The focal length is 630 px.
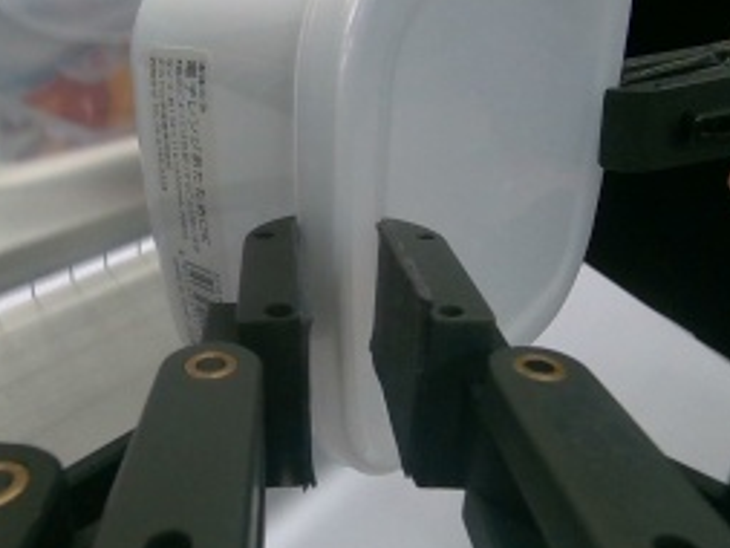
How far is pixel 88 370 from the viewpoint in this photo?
33.9 cm

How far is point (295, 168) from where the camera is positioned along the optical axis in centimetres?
12.1

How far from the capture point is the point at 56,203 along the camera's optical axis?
0.163 metres

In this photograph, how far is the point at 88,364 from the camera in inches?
13.48

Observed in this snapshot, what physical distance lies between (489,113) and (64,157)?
0.117 metres

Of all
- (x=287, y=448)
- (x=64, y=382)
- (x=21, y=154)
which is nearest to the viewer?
(x=287, y=448)

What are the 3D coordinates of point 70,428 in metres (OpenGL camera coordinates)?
(-0.154, -0.081, -0.312)

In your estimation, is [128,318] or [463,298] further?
[128,318]

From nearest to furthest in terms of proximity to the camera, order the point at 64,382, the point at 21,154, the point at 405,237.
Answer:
the point at 405,237
the point at 21,154
the point at 64,382

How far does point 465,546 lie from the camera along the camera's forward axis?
0.350 metres

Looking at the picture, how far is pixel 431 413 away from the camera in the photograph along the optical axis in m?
0.087

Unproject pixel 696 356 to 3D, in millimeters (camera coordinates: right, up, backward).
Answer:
(266, -67, -533)

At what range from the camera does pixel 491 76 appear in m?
0.162

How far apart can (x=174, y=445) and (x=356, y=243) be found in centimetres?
6.5

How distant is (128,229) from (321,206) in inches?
3.22

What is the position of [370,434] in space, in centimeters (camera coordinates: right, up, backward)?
(0.1, -3.7, -14.6)

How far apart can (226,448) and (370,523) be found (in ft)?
1.004

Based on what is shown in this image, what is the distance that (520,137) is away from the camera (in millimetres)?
179

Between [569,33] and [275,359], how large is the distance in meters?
0.133

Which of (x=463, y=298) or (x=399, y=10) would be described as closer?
(x=463, y=298)

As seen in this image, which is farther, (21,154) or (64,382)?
(64,382)

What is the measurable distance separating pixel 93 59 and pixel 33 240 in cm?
5.0

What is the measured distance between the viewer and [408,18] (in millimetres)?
120
